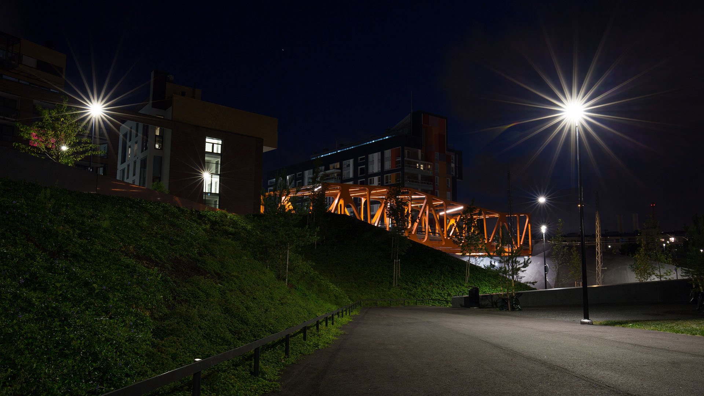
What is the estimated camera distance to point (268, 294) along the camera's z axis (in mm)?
16578

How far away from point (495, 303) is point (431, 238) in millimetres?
33067

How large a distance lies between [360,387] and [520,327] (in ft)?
40.0

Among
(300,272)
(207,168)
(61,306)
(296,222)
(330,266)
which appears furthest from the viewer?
(207,168)

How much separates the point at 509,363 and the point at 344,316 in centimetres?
1482

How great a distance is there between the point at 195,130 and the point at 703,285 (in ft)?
170

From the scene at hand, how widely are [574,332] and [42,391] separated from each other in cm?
1525

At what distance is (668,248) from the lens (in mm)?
74188

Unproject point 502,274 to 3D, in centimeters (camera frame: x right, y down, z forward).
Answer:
(1084, 549, 3350)

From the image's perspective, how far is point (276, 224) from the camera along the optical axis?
22.1 m

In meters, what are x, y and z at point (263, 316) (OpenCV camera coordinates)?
(-2.45, 3.29, 12.96)

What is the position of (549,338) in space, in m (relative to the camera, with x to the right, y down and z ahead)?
(5.78, 4.11, 13.66)

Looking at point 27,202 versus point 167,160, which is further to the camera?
point 167,160

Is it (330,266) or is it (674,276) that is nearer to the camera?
(330,266)

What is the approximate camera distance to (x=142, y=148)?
2224 inches

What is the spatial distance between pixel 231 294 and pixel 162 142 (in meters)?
48.1

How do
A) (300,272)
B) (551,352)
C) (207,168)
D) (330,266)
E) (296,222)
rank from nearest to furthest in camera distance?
(551,352)
(296,222)
(300,272)
(330,266)
(207,168)

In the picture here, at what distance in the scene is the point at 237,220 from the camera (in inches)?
1100

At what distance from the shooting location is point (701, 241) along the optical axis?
25688mm

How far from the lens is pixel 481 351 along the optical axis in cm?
1112

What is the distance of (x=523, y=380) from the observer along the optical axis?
7.70 meters

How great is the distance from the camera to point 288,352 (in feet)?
33.0
